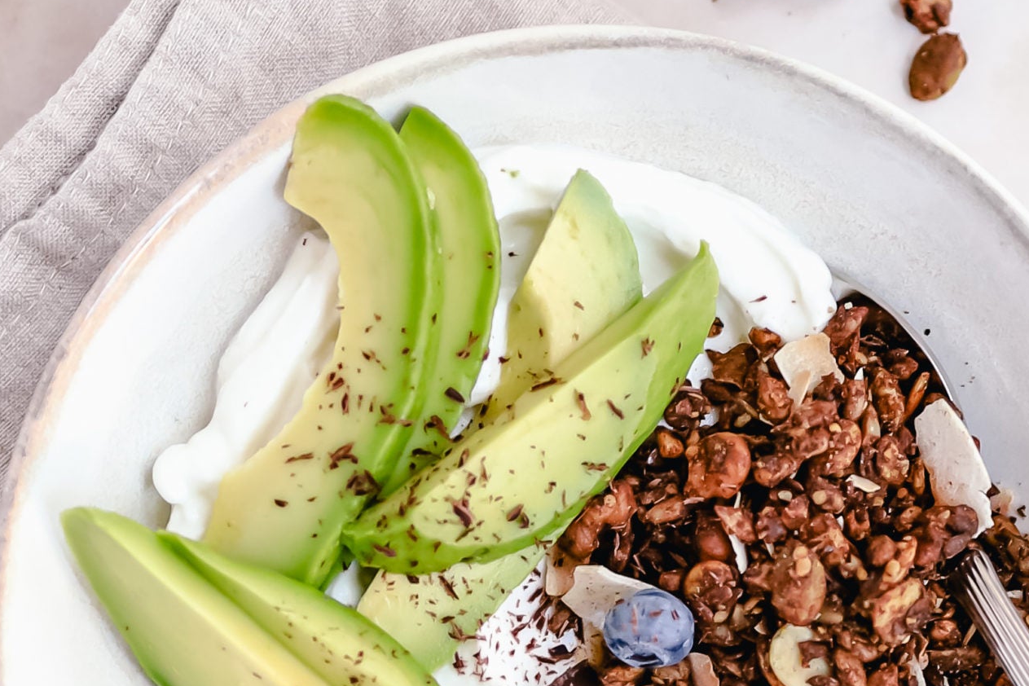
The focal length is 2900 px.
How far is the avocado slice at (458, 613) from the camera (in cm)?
53.7
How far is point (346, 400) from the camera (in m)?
0.53
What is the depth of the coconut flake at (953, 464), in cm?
54.9
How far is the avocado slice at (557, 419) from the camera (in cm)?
52.8
